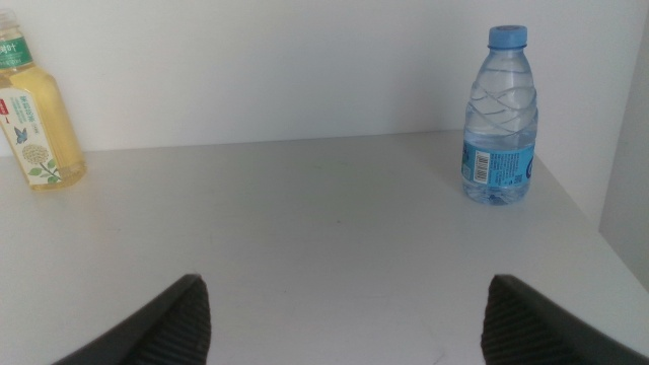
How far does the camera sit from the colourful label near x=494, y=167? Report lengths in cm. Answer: The colourful label near x=494, y=167 sits about 42.0cm away.
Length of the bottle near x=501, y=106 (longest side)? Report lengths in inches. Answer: Around 6.5in long.
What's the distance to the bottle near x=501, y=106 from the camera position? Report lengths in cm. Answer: Around 40.3cm.
